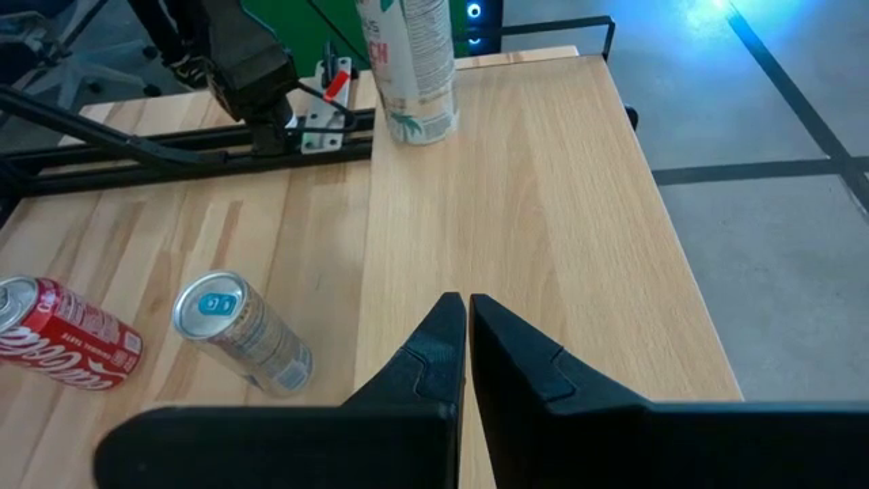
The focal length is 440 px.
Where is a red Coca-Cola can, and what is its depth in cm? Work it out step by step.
Pixel: (64, 338)
Edge pixels: (48, 376), (78, 297)
Span in pixels = sqrt((78 - 48)^2 + (376 - 297)^2) = 85 px
True span: about 6.7 cm
Depth = focal length * true span / span in pixels = 440 * 6.7 / 85 = 34.7 cm
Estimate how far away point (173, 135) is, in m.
0.60
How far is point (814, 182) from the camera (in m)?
1.42
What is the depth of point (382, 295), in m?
0.27
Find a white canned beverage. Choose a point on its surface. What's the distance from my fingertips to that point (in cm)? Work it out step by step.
Where the fingertips would meet: pixel (475, 316), depth: about 10.9 cm
White canned beverage: pixel (224, 318), depth: about 29.1 cm
Forward = object depth - fingertip depth = 29.1 - 10.9 = 18.2 cm
Right of the fingertips: about -14.8 cm
Down from the fingertips: about 3.3 cm
Total distance = sqrt(forward^2 + right^2 + down^2) = sqrt(18.2^2 + (-14.8)^2 + 3.3^2) = 23.7 cm
